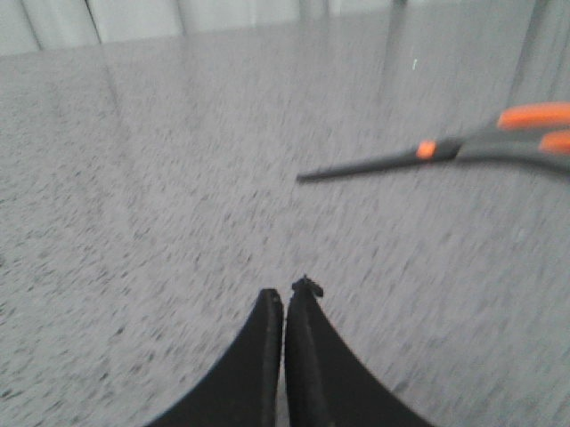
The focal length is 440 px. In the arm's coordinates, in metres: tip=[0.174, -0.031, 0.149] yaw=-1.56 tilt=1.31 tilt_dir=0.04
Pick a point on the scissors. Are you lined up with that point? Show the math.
Scissors: at (529, 133)
Where the gripper would land, going straight down: (294, 410)
Gap right in the picture: about 0.155 m
Gap up in the picture: about 0.180 m
Picture right, in the arm's axes = (cos(yaw), sin(yaw)) = (cos(-1.56), sin(-1.56)) = (0.011, -1.000)
Picture up, in the arm's axes = (-sin(yaw), cos(yaw)) = (1.000, 0.011)
Move = gap right * picture right + gap up * picture up = 0.155 * (0.011, -1.000) + 0.180 * (1.000, 0.011) = (0.182, -0.153) m
Goal = tip + move = (0.174, -0.031) + (0.182, -0.153) = (0.356, -0.184) m
Length of the move = sqrt(0.182^2 + (-0.153)^2) = 0.238 m
Lined up (within 0.02 m)? 0.238 >= 0.02, so no
